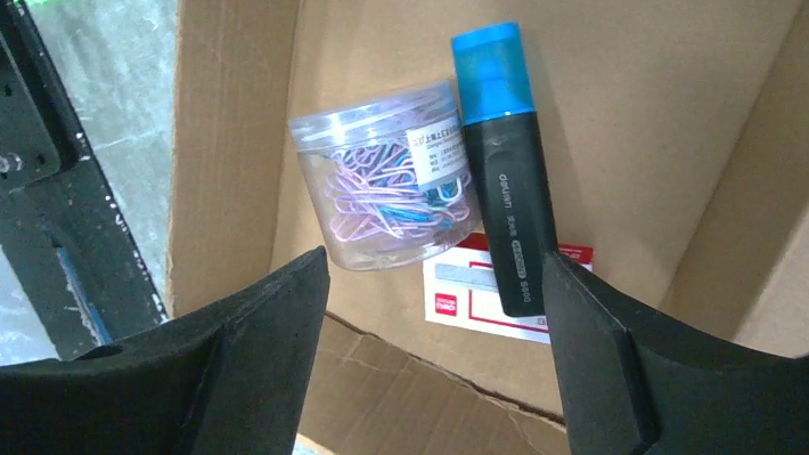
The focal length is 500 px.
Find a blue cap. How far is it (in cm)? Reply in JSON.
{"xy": [495, 75], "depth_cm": 17.2}
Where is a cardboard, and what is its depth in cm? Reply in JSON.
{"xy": [647, 64], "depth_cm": 17.2}
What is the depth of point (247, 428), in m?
0.091
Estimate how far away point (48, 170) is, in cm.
28.2
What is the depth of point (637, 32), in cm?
17.0
